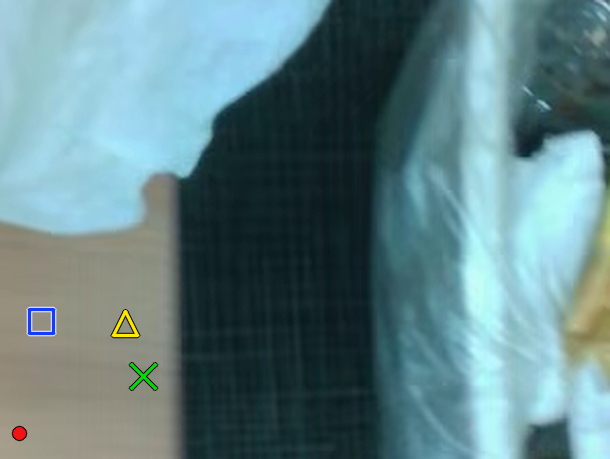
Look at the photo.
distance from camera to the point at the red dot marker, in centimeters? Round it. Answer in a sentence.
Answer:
The camera sees the point at the red dot marker at a depth of 33 centimetres.
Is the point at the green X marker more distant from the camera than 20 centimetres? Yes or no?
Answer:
Yes
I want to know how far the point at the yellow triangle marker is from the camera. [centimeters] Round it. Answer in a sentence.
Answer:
In camera coordinates, the point at the yellow triangle marker has a depth of 33 centimetres.
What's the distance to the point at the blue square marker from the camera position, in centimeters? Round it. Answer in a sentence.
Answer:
From where the picture was taken, the point at the blue square marker is about 33 centimetres away.
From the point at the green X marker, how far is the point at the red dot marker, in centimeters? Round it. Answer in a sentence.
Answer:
The Euclidean distance from the point at the green X marker to the point at the red dot marker measures 4 centimetres.
